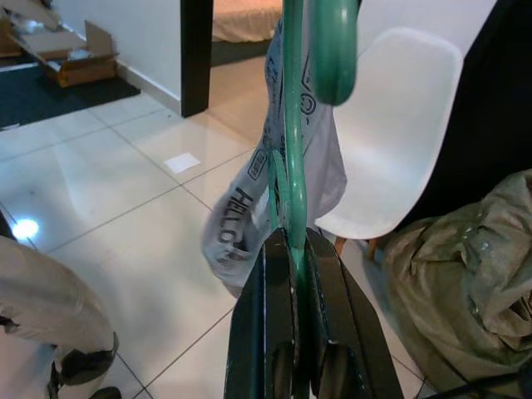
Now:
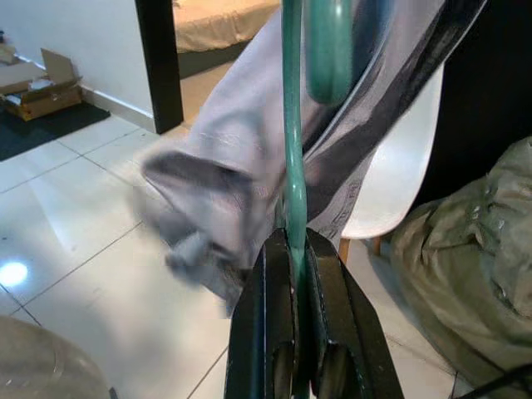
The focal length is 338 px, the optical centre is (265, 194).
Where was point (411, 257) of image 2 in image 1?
[400, 266]
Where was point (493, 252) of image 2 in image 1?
[474, 271]
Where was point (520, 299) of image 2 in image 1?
[490, 317]
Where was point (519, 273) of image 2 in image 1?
[493, 293]
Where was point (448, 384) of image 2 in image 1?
[415, 387]
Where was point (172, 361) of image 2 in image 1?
[168, 324]
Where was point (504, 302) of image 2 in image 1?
[476, 318]
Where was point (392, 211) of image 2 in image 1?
[387, 218]
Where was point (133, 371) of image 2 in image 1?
[132, 327]
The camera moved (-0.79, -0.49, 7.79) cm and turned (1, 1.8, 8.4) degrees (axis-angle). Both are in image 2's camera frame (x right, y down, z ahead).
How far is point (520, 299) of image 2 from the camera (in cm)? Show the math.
Match in image 1: (490, 317)
Lens distortion: small
Without the rotation = (490, 317) rotated by (-1, -1.8, -8.4) degrees = (492, 288)
Parallax in x = 492 - 520 = -28 px
Pixels from centre = 492 - 265 = 227 px
Depth = (focal length × move right - pixels from centre × move ahead) / parallax = (338 × (-0.79) - 227 × 7.79) / (-28) = (-267.02 - 1768.33) / (-28) = -2035.35 / (-28) = 72.7 cm
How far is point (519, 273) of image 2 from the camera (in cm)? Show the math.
Match in image 1: (493, 293)
Lens distortion: small
Without the rotation = (493, 293) rotated by (-1, -1.8, -8.4) degrees = (491, 264)
Parallax in x = 491 - 519 = -28 px
Pixels from centre = 491 - 265 = 226 px
Depth = (focal length × move right - pixels from centre × move ahead) / parallax = (338 × (-0.79) - 226 × 7.79) / (-28) = (-267.02 - 1760.54) / (-28) = -2027.56 / (-28) = 72.4 cm
